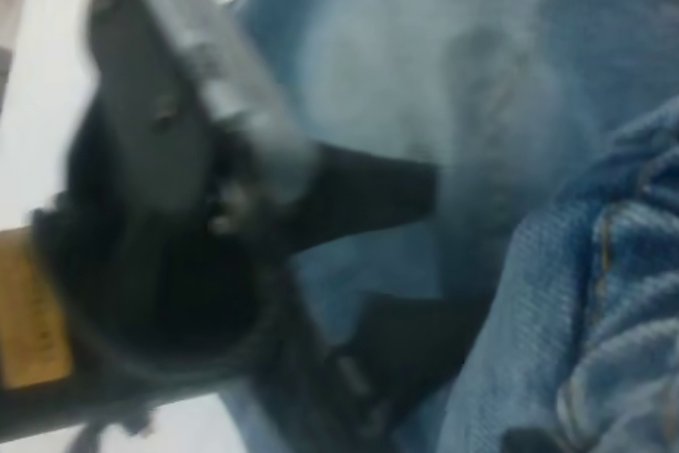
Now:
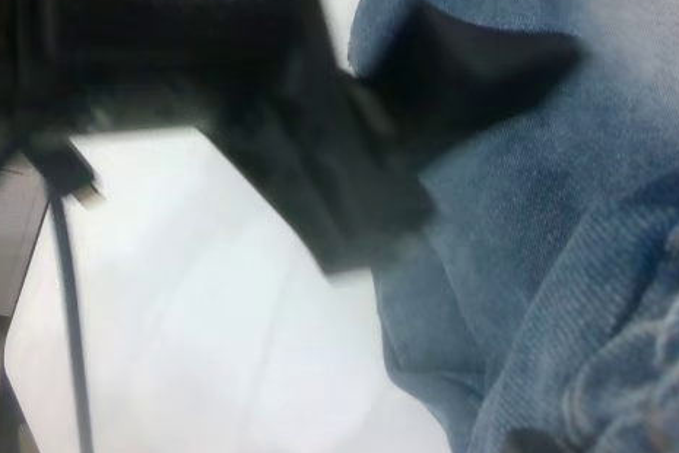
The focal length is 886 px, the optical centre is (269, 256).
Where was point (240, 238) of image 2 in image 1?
hidden
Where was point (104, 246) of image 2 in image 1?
hidden
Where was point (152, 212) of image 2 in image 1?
hidden
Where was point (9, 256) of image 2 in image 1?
out of view
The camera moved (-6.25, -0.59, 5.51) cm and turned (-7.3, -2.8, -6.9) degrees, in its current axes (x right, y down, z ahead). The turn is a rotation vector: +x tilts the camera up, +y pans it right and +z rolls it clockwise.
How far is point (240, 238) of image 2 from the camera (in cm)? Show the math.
In image 1: hidden, so can't triangulate
Estimated depth ≈ 54.4 cm
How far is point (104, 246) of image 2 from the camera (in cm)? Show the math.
In image 1: hidden, so can't triangulate
Estimated depth ≈ 71.3 cm
